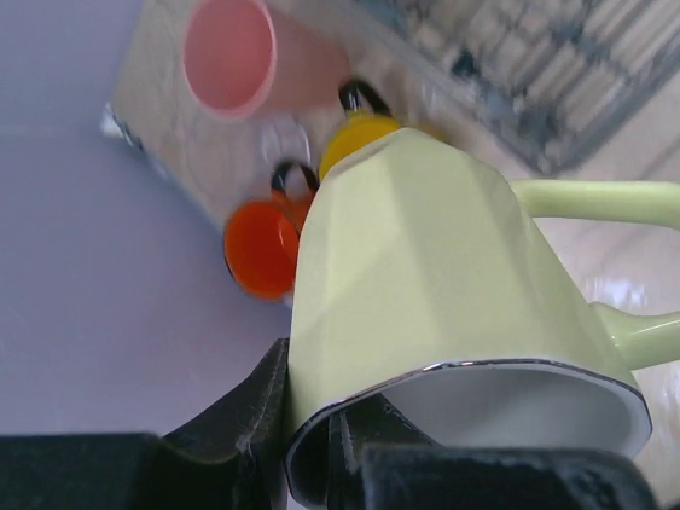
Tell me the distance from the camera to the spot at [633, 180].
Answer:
335 mm
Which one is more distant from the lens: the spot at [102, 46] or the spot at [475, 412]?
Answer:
the spot at [102, 46]
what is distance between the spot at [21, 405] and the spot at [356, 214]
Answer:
328 mm
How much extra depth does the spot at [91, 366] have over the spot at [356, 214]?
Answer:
251 mm
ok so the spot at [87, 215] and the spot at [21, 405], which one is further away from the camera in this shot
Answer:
the spot at [87, 215]
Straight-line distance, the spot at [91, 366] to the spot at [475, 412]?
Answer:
343 mm
